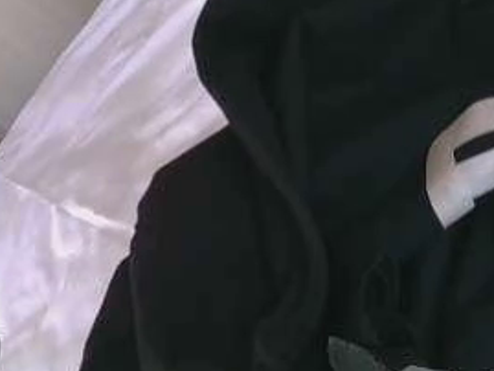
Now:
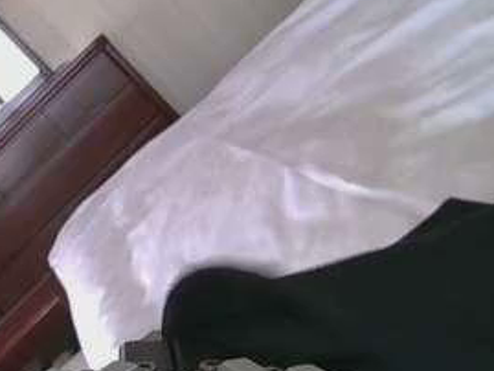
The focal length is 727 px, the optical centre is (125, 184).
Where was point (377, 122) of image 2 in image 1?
[125, 146]
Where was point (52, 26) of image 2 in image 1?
out of view
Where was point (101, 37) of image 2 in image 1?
out of view
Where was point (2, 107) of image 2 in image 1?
out of view
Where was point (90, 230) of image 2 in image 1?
out of view
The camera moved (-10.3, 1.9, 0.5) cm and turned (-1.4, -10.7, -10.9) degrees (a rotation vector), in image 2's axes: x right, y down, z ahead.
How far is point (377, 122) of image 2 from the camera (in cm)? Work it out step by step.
Same point in image 1: (125, 146)
Lens distortion: small
Without the rotation = (125, 146) rotated by (1.4, 10.7, 10.9) degrees = (271, 141)
Parallax in x = 271 - 377 = -106 px
Pixels from centre = 271 - 125 = 146 px
Depth = (focal length * move right - pixels from centre * move ahead) / parallax = (727 * (-10.3) - 146 * 0.5) / (-106) = (-7488.1 - 73) / (-106) = -7561.1 / (-106) = 71.3 cm
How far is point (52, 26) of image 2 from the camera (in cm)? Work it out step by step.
Same point in image 1: out of view, so can't triangulate
Depth: about 335.2 cm
